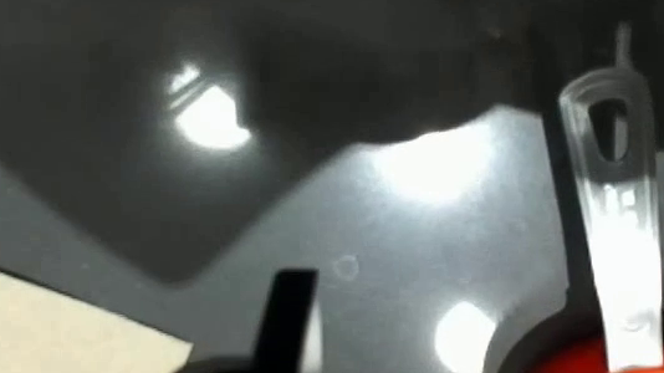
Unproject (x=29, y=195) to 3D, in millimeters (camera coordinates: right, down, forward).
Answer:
(-74, 2, 230)

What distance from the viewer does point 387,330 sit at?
23.8 cm

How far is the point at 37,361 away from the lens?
242mm

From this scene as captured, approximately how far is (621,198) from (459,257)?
0.156 ft

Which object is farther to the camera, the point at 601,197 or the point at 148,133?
the point at 148,133

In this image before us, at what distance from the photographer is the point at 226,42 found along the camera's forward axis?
0.218 m

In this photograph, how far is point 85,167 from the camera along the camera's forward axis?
0.228 meters

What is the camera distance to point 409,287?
0.768 feet

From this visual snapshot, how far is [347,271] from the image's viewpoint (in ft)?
0.765

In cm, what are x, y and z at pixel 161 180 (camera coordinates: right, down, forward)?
(-4.2, -0.1, 22.8)

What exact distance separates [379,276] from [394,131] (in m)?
0.038

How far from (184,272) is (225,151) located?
34 mm

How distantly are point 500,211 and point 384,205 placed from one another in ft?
0.096

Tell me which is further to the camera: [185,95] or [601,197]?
[185,95]

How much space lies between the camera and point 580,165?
20.3 cm

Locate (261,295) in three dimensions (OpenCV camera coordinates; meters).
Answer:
(-0.018, 0.028, 0.236)

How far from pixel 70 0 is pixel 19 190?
0.049 m

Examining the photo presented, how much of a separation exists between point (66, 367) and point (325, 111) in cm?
9.6

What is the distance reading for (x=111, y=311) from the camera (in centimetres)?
23.8

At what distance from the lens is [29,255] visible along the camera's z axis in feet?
0.770
